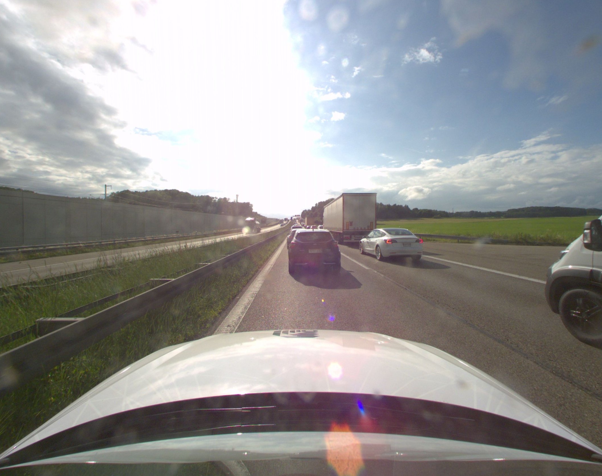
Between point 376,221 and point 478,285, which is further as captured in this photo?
point 376,221

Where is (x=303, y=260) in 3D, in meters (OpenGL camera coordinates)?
(0.07, -0.70, -8.76)

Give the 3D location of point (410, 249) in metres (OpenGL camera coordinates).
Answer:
(4.49, -0.44, -11.54)

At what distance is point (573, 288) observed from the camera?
381 cm

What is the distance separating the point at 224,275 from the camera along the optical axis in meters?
6.40

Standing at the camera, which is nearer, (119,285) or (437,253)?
(119,285)

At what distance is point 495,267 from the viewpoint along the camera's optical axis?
32.2 ft

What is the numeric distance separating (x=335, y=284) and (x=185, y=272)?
4055 mm

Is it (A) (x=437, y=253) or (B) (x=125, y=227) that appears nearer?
(A) (x=437, y=253)

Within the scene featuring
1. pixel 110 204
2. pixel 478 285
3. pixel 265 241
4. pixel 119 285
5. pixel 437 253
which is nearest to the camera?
pixel 119 285

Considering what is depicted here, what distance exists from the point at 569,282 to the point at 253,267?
8412mm

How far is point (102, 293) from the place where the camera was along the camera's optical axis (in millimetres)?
3533

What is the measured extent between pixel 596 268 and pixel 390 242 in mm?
8148

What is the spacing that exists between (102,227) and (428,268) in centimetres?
3884

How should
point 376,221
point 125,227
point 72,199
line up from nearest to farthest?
point 376,221 < point 72,199 < point 125,227

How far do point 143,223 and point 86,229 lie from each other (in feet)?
40.7

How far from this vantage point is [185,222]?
6111 cm

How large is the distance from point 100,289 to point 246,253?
6927 millimetres

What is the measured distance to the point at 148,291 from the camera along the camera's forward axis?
13.1 ft

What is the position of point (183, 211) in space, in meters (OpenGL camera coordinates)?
(-26.26, 5.91, -60.40)

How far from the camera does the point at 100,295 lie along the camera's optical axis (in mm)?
3701

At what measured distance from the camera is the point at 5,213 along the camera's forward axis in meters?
22.7

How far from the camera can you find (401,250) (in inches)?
453
